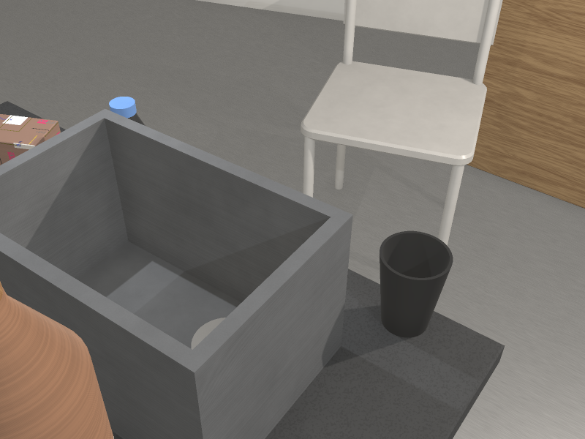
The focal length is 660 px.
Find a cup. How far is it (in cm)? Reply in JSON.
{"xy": [409, 293], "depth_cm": 61.8}
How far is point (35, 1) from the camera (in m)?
3.492
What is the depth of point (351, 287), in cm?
72.4
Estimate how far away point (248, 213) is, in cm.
61.1
